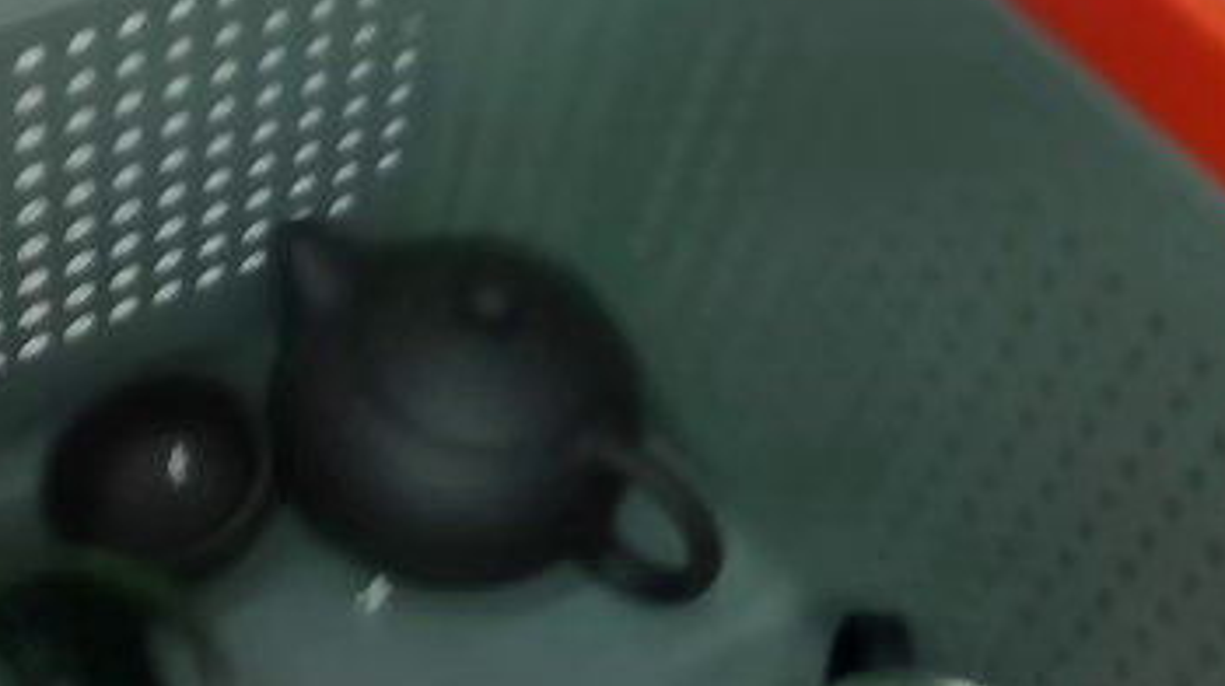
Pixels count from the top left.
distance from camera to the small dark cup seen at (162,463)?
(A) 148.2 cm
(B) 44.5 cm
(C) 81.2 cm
(B)

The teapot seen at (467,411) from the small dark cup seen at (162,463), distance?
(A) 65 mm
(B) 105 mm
(A)

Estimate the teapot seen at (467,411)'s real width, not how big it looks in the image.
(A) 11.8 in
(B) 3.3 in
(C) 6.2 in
(B)

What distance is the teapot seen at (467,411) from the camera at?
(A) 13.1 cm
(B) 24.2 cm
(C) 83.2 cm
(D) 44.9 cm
(D)

